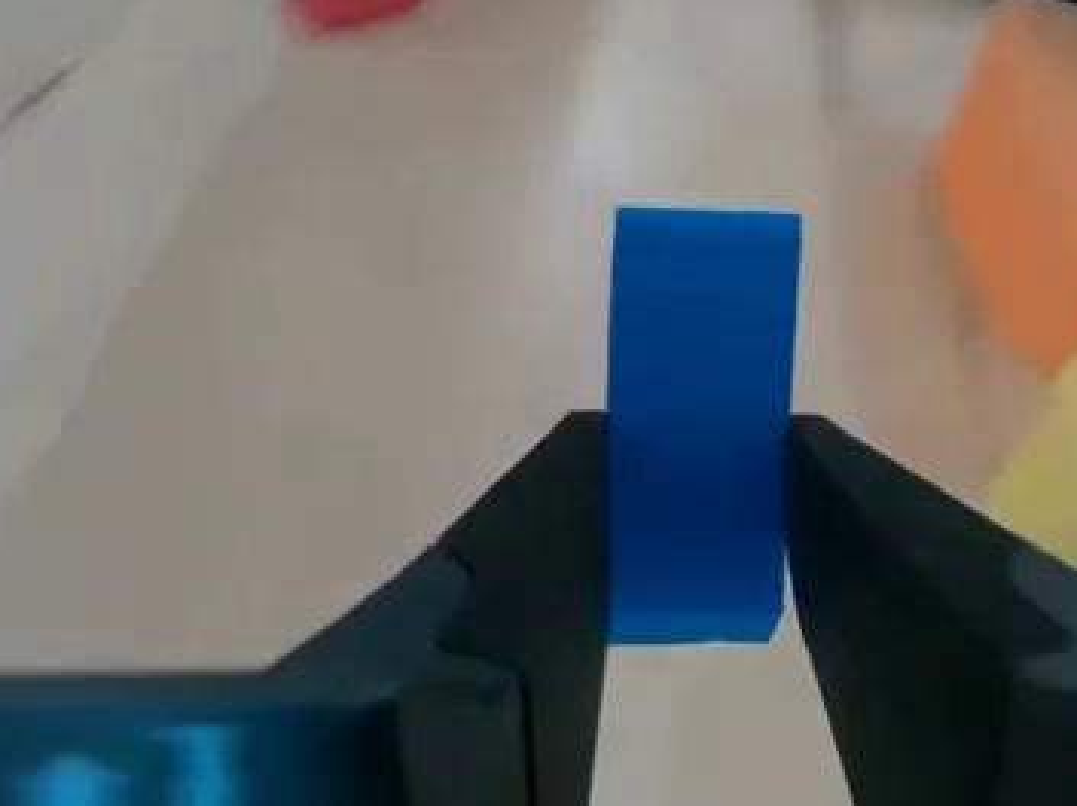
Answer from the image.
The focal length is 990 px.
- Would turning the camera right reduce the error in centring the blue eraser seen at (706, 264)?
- yes
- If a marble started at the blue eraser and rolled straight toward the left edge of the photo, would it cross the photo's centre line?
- yes
